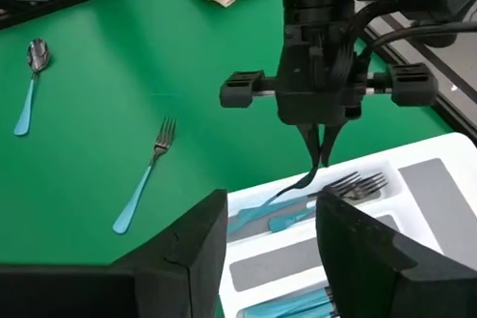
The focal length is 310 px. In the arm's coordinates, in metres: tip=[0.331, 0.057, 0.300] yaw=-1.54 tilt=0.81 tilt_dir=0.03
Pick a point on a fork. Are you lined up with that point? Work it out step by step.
Fork: at (304, 185)
Where the gripper would land if lowered vertically: (249, 269)
Gap right in the image ≈ 0.072 m
Gap up in the image ≈ 0.100 m
Image right, in the arm's axes = (cos(yaw), sin(yaw)) = (cos(-1.54), sin(-1.54)) = (0.031, -1.000)
Image up, in the arm's axes = (-sin(yaw), cos(yaw)) = (1.000, 0.031)
Move = gap right × image right + gap up × image up = 0.072 × (0.031, -1.000) + 0.100 × (1.000, 0.031) = (0.102, -0.069) m
Goal = tip + move = (0.331, 0.057) + (0.102, -0.069) = (0.433, -0.012) m
Length of the move = √(0.102² + (-0.069)²) = 0.123 m
Lined up (within 0.02 m)? 0.123 ≥ 0.02, so no
